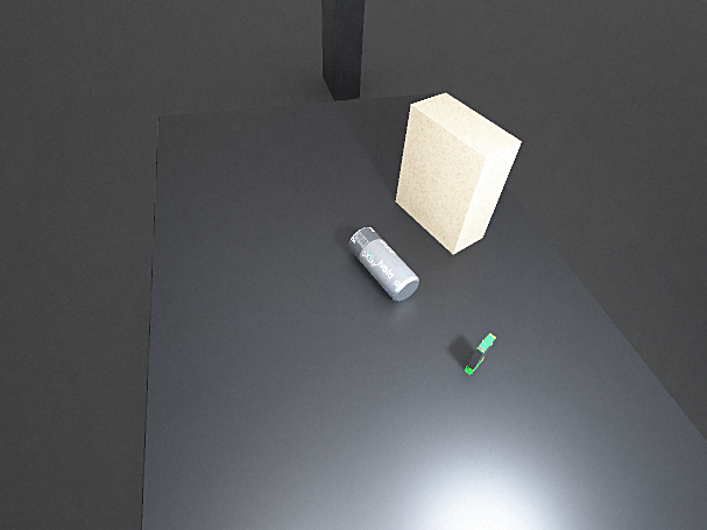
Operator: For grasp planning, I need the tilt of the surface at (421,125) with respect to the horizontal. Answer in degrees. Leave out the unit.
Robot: 90
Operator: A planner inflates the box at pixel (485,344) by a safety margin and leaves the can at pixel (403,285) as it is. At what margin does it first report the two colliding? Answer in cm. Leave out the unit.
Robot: 14
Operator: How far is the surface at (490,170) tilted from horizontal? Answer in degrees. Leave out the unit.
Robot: 90
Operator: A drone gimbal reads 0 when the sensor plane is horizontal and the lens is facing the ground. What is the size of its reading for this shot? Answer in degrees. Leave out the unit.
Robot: 39
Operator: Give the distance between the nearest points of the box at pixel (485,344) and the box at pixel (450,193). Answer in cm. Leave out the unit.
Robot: 20
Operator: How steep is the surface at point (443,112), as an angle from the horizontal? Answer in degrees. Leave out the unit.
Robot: 0
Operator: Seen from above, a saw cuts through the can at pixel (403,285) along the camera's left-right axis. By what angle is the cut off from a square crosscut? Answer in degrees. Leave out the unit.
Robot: 36
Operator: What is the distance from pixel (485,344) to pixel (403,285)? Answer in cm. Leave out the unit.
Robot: 15
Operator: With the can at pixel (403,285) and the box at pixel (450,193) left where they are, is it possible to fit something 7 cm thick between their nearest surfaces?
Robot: yes
